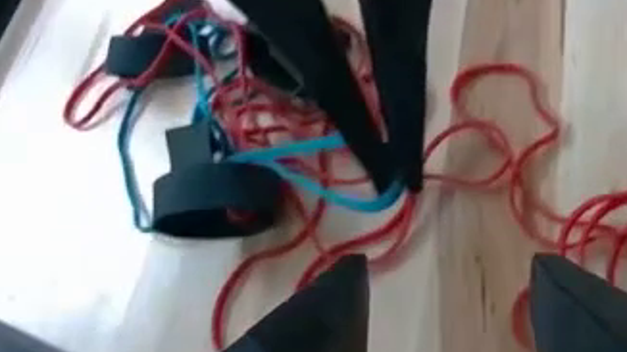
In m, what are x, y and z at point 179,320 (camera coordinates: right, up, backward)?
(-0.054, -0.059, -0.265)

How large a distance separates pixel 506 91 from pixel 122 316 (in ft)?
0.617

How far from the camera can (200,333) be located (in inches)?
10.12

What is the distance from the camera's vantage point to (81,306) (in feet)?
0.964

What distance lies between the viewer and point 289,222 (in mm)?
261

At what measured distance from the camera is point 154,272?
0.931ft

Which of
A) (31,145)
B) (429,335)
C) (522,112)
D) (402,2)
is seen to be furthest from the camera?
(31,145)

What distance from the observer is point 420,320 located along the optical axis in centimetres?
21.6

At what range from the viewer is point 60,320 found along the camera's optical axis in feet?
0.970

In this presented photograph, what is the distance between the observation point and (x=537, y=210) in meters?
0.213

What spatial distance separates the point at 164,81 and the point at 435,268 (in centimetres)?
18.8

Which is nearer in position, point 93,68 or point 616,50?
point 616,50

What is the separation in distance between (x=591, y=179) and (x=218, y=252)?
154 mm

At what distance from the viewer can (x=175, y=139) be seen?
29.3cm

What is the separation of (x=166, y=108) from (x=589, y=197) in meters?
0.213

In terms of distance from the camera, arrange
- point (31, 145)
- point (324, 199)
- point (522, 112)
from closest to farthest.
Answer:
point (522, 112) < point (324, 199) < point (31, 145)

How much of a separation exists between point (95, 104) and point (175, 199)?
0.431ft

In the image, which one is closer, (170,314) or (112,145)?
(170,314)

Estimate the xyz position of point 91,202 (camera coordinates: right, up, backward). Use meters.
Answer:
(-0.107, -0.013, -0.323)

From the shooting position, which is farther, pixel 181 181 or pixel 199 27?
pixel 199 27

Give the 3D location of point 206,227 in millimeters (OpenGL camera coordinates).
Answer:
(-43, -22, -269)

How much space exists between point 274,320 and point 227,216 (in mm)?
188

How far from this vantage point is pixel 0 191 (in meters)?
0.359
